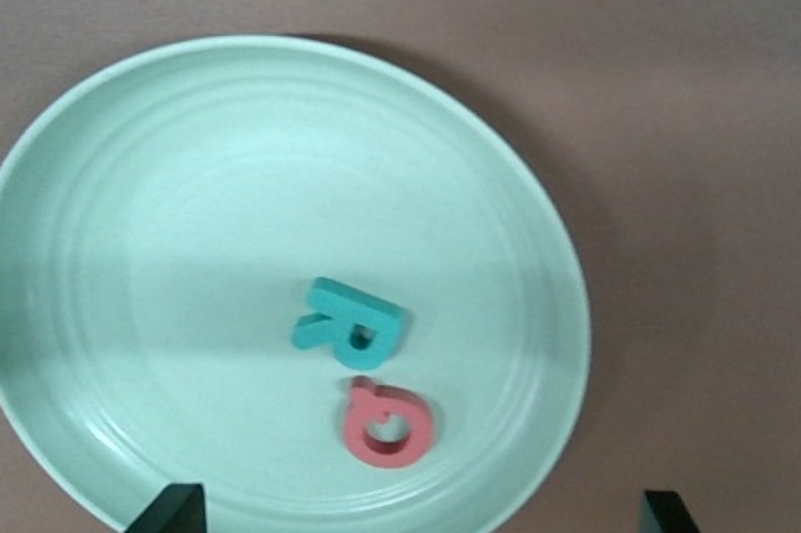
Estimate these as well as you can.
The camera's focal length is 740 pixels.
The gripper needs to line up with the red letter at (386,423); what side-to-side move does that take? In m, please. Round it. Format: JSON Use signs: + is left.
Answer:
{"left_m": 0.02}
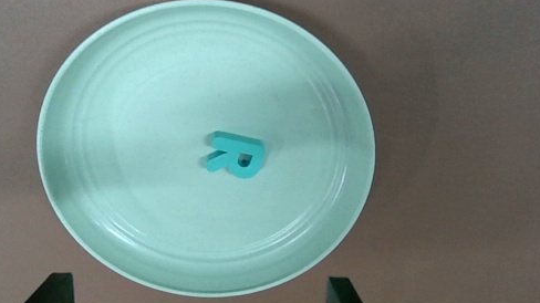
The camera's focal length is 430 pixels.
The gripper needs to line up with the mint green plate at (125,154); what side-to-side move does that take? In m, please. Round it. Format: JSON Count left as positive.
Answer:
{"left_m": 0.06}
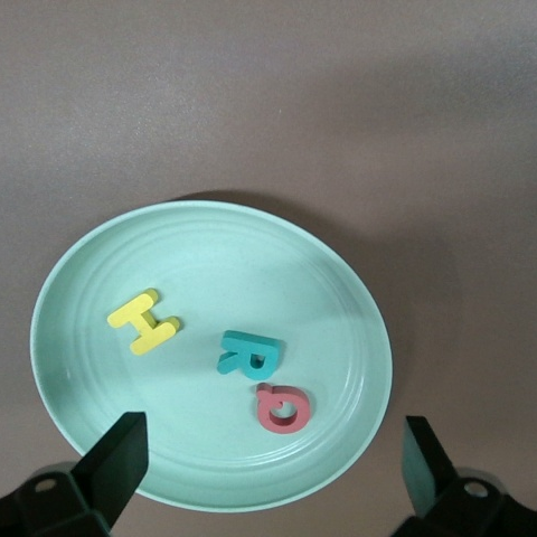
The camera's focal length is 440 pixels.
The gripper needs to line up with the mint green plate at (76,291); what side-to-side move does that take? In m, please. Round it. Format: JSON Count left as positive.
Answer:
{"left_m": 0.12}
